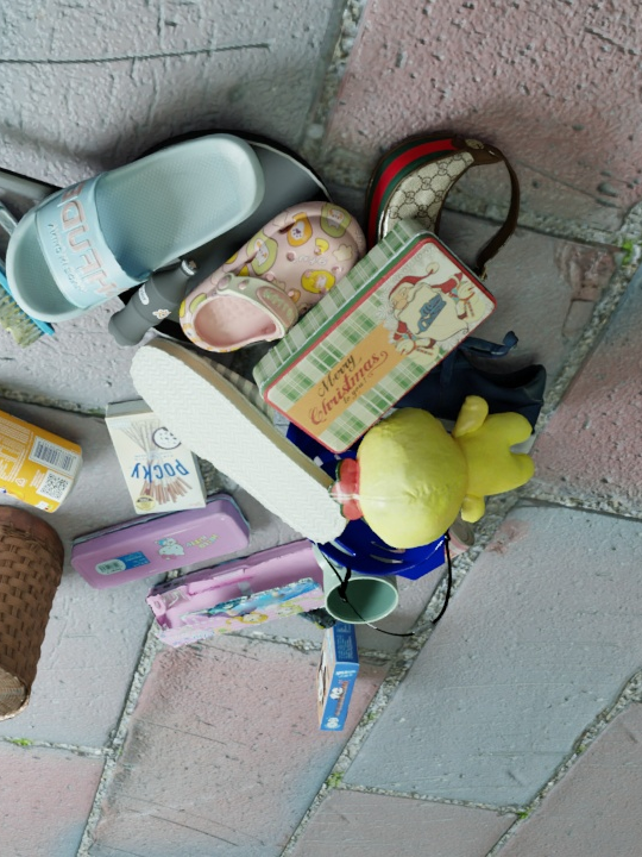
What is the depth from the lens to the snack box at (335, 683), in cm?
141.0
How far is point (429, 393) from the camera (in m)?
1.015
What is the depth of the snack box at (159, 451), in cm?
119.7
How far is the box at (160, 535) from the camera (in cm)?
128.6
